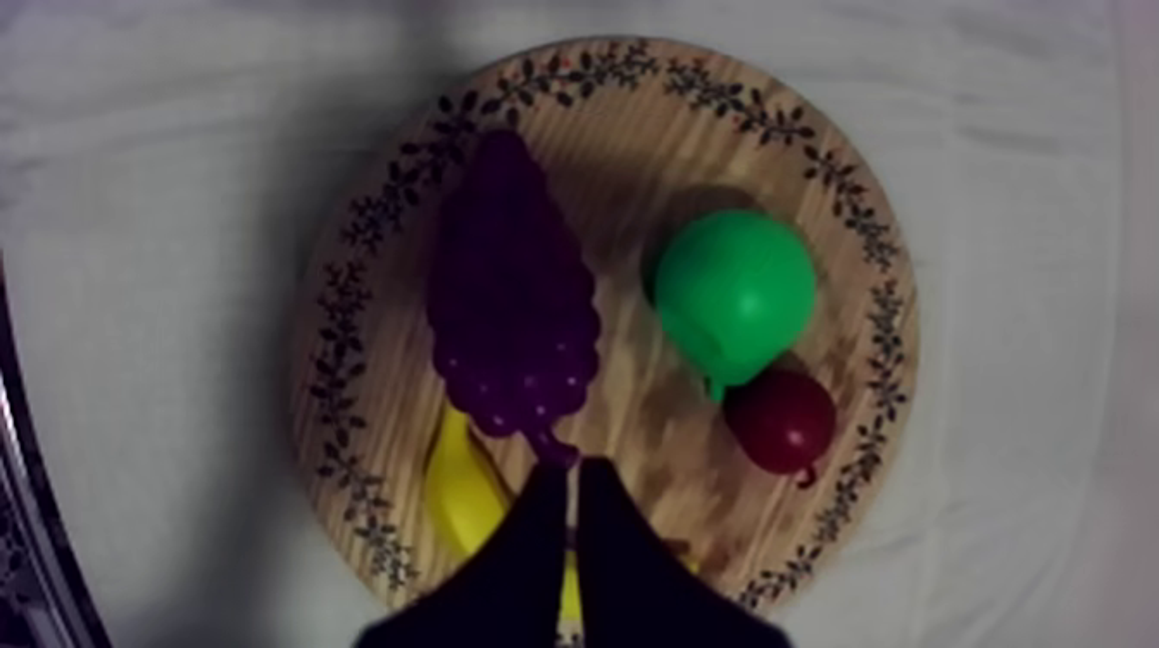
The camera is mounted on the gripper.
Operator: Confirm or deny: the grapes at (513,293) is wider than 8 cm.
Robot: No
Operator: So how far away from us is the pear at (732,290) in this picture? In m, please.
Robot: 0.243 m
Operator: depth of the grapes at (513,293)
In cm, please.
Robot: 22.9 cm
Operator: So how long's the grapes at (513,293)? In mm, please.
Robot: 111 mm
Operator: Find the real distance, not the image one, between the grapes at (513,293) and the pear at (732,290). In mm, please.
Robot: 79 mm
